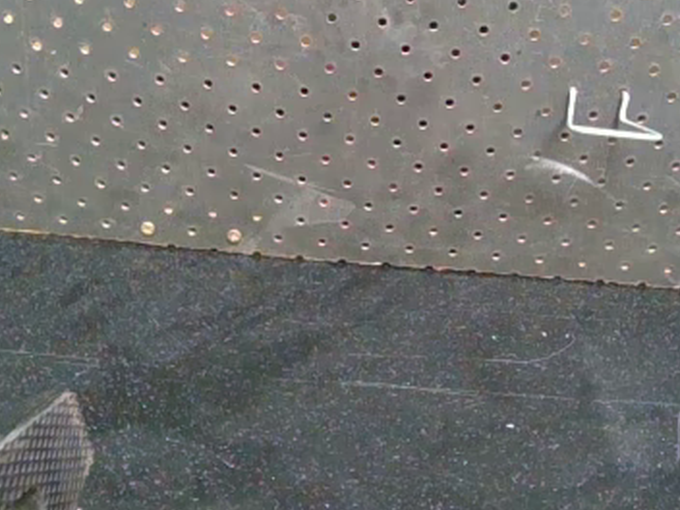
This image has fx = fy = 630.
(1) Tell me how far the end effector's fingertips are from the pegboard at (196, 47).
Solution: 27.7 centimetres
